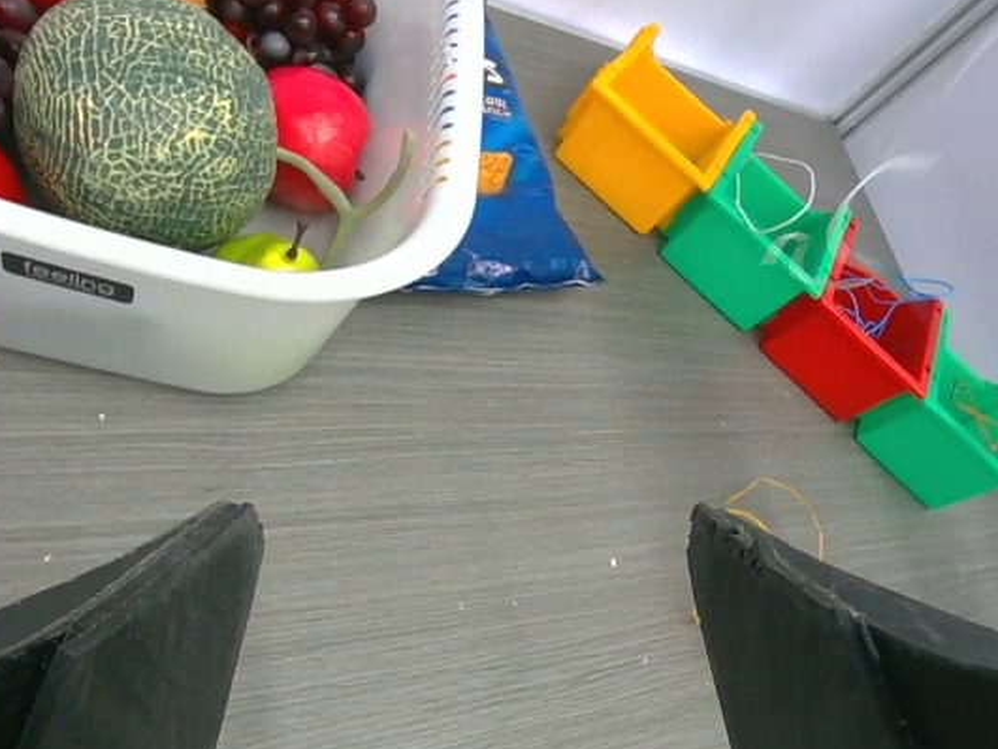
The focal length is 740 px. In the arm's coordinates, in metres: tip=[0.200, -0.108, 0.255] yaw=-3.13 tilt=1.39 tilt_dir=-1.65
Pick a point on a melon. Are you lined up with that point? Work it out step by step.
Melon: at (145, 136)
Going straight down, the gripper lands at: (239, 694)
Gap right in the picture ~ -0.092 m
Gap up in the picture ~ 0.202 m
Picture right, in the arm's axes = (cos(yaw), sin(yaw)) = (cos(-3.13), sin(-3.13)) = (-1.000, -0.012)
Picture up, in the arm's axes = (-sin(yaw), cos(yaw)) = (0.012, -1.000)
Move = gap right * picture right + gap up * picture up = -0.092 * (-1.000, -0.012) + 0.202 * (0.012, -1.000) = (0.094, -0.201) m
Goal = tip + move = (0.200, -0.108) + (0.094, -0.201) = (0.294, -0.309) m
Distance to move = sqrt(0.094**2 + (-0.201)**2) = 0.222 m
Lined up (within 0.02 m)? 0.222 >= 0.02, so no
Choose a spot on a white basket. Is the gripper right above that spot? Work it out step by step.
White basket: at (206, 324)
Going straight down, the gripper lands at: (239, 694)
Gap right in the picture ~ -0.051 m
Gap up in the picture ~ 0.132 m
Picture right, in the arm's axes = (cos(yaw), sin(yaw)) = (cos(-3.13), sin(-3.13)) = (-1.000, -0.012)
Picture up, in the arm's axes = (-sin(yaw), cos(yaw)) = (0.012, -1.000)
Move = gap right * picture right + gap up * picture up = -0.051 * (-1.000, -0.012) + 0.132 * (0.012, -1.000) = (0.053, -0.131) m
Goal = tip + move = (0.200, -0.108) + (0.053, -0.131) = (0.253, -0.239) m
Distance to move = sqrt(0.053**2 + (-0.131)**2) = 0.141 m
Lined up (within 0.02 m)? 0.141 >= 0.02, so no
